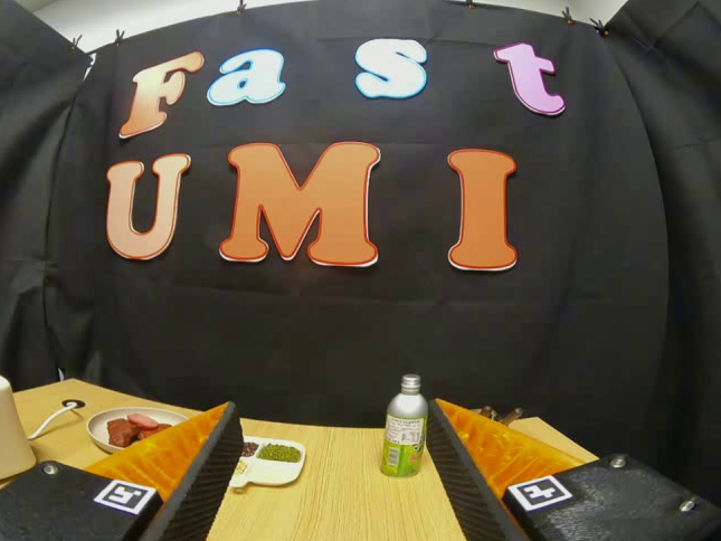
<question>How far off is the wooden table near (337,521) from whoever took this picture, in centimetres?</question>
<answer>Roughly 34.6 centimetres from the viewpoint.</answer>
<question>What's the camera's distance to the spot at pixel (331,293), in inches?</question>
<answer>It's about 32.2 inches away.</answer>
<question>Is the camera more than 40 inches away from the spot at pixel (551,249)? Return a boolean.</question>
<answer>False</answer>
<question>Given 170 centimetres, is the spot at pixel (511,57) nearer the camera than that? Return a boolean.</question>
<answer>True</answer>
